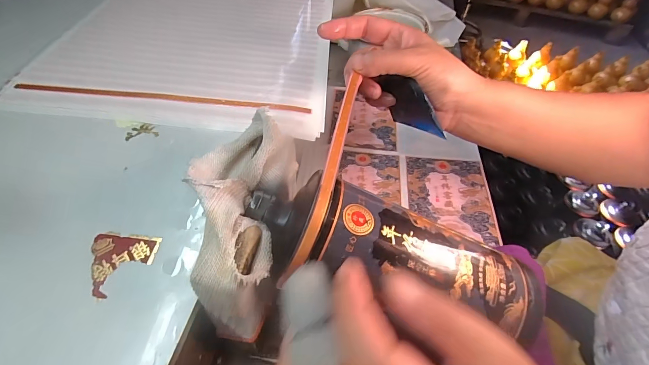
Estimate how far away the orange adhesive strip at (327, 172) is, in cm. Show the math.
Endpoints: (359, 73), (285, 280)
Physical span ~ 14.4 cm
Span in pixels = sqrt((359 - 285)**2 + (280 - 73)**2) = 220 px
Focal length ~ 330 px
Depth = focal length * physical span / span in pixels = 330 * 14.4 / 220 = 21.6 cm
